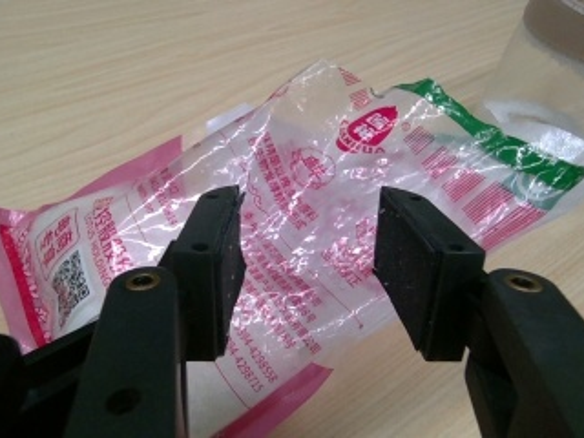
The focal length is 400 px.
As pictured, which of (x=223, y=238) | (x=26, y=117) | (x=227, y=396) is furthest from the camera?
(x=26, y=117)

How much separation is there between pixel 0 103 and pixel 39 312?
178 mm

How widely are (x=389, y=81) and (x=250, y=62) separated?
10.7cm

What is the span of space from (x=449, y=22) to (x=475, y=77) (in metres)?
0.093

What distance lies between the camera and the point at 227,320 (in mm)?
84

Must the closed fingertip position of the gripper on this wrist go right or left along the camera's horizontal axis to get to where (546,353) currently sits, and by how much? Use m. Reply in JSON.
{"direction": "right", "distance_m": 0.029}

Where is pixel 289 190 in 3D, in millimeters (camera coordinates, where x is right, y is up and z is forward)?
(-1, 11, 161)

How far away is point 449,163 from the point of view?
6.24 inches

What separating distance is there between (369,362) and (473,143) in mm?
100

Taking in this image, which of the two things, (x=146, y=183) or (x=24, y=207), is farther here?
(x=24, y=207)

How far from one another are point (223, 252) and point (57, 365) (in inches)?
1.36

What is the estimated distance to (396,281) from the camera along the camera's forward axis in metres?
0.099

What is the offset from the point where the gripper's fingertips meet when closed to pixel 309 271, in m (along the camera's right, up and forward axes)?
(-0.001, -0.011, 0.027)

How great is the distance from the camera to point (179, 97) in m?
0.273

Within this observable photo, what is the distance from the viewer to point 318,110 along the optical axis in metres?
0.174

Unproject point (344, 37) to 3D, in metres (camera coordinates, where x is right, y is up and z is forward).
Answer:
(0.044, 0.156, 0.341)

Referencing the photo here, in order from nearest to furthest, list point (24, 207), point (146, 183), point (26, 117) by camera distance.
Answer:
1. point (146, 183)
2. point (24, 207)
3. point (26, 117)

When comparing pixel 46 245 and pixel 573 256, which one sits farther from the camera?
pixel 573 256

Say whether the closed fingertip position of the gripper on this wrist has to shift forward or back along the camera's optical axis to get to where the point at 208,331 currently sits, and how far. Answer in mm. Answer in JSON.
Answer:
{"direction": "back", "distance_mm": 33}

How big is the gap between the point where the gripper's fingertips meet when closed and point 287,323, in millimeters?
31

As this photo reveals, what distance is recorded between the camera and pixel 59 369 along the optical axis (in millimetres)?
64

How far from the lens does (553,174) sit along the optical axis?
0.145m

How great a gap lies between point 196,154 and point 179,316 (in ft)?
0.328

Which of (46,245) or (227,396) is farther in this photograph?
(46,245)

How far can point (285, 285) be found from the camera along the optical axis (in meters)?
0.137

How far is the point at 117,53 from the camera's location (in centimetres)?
30.3

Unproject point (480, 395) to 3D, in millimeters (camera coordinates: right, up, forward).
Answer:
(33, -31, 70)
